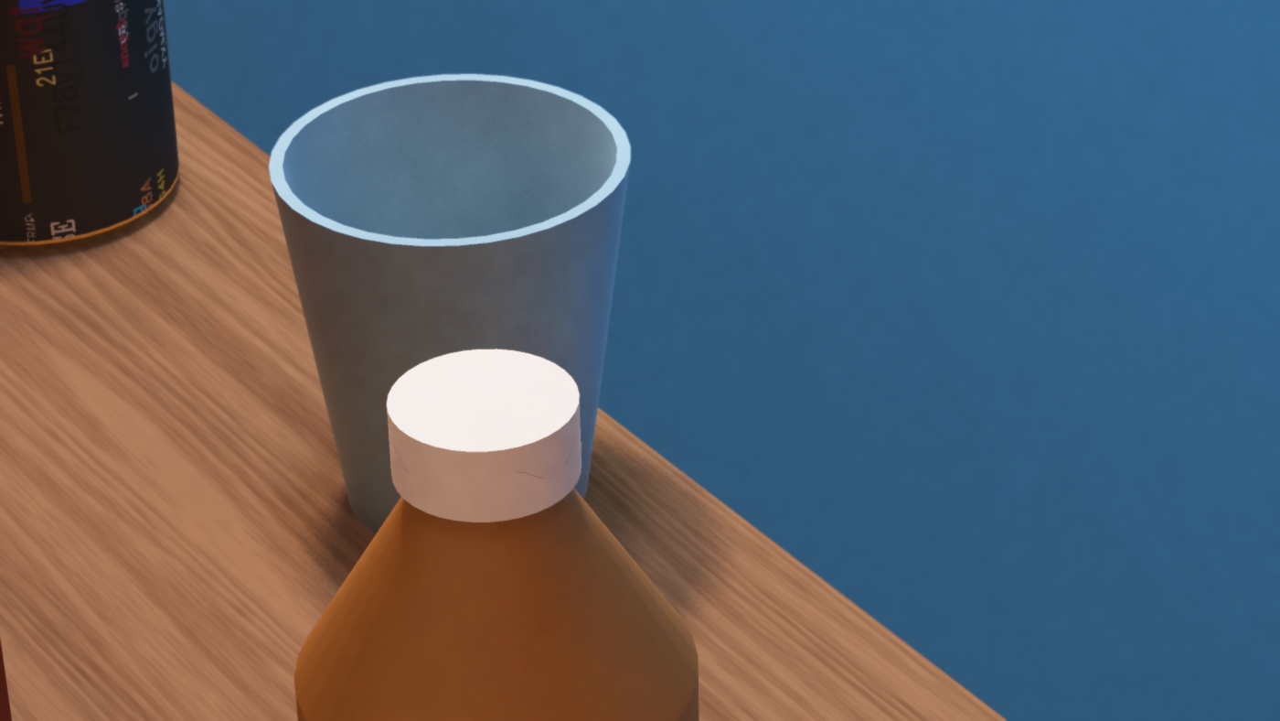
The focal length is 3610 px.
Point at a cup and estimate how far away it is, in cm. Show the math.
Pixel: (448, 288)
Opposite edges: (305, 320), (616, 268)
Apparent span = sqrt((616 - 305)^2 + (320 - 268)^2) = 315 px
Actual span: about 7.0 cm
Depth = focal length * actual span / apparent span = 3610 * 7.0 / 315 = 80.2 cm
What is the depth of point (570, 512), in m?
0.568
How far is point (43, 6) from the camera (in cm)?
90.9
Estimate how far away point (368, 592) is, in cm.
57.2
